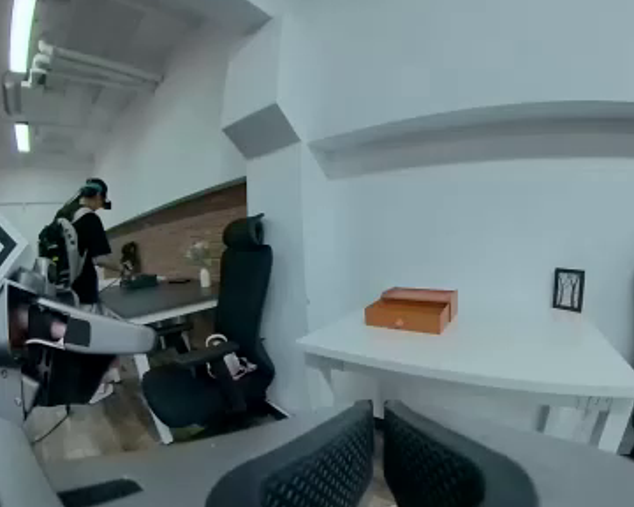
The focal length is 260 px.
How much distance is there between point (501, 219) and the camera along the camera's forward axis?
903 millimetres

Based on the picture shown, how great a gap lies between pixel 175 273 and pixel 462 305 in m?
2.871

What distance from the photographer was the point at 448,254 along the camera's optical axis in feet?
3.458

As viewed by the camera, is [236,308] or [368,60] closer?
[368,60]

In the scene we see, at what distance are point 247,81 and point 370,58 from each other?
2.127 ft

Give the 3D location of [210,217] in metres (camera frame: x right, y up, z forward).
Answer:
(-0.933, 0.314, 2.312)

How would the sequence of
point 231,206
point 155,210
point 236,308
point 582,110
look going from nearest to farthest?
point 582,110
point 236,308
point 231,206
point 155,210

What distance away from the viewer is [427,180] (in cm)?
109.5

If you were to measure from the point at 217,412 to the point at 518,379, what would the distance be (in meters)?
1.176

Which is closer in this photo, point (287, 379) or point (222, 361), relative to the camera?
point (222, 361)

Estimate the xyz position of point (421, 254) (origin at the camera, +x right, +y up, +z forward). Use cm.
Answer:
(47.0, -0.2, 113.1)

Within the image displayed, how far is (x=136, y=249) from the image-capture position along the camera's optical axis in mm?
3732

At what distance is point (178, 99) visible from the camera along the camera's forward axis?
237.1 centimetres

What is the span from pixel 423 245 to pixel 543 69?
2.861 ft

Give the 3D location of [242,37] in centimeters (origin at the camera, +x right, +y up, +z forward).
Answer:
(-49.1, 125.6, 134.5)

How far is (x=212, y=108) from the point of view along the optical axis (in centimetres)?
196.1

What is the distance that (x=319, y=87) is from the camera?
1.237 metres

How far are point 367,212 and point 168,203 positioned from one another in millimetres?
2082

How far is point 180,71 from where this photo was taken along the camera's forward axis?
2.401 m

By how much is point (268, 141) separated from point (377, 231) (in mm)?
745

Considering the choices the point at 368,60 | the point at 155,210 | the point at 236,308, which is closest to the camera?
the point at 368,60

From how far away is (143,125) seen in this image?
3.013 meters
